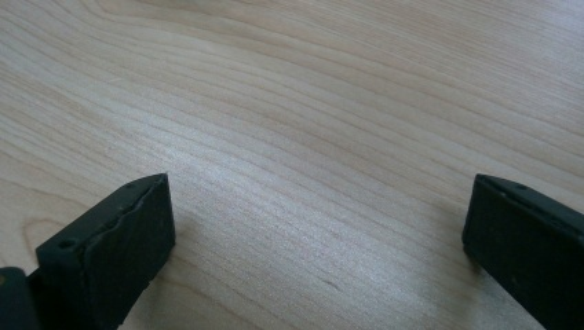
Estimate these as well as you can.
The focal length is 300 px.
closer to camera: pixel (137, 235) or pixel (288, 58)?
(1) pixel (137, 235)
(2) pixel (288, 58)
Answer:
(1) pixel (137, 235)
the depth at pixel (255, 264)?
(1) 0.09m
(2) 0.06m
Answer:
(1) 0.09m
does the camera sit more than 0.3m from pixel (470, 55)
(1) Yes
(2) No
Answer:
(2) No
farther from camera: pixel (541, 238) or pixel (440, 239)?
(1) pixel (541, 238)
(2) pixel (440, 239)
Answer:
(2) pixel (440, 239)
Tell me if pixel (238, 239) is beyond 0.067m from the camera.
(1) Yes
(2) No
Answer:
(1) Yes
